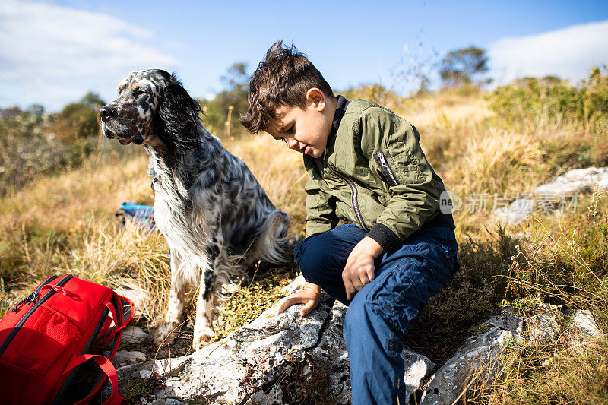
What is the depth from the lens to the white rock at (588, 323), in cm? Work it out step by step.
Edge pixels: (578, 309), (591, 337)
Physical size across the line of sight ≈ 16.7 cm
Apparent size = sqrt((591 - 578)^2 + (337 - 309)^2) = 31 px
Focal length ≈ 360 px
Depth = focal length * physical size / apparent size = 360 * 16.7 / 31 = 193.9 cm
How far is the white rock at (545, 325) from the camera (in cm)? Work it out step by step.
Edge pixels: (543, 303), (544, 342)
Physical size across the line of sight ≈ 21.7 cm
Apparent size = sqrt((544 - 543)^2 + (342 - 303)^2) = 39 px
Depth = focal length * physical size / apparent size = 360 * 21.7 / 39 = 200.3 cm
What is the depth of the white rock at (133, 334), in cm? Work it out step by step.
Edge pixels: (121, 336), (149, 336)
Physical size across the line of sight ≈ 19.4 cm
Apparent size = 149 - 121 = 28 px
Depth = focal length * physical size / apparent size = 360 * 19.4 / 28 = 249.4 cm
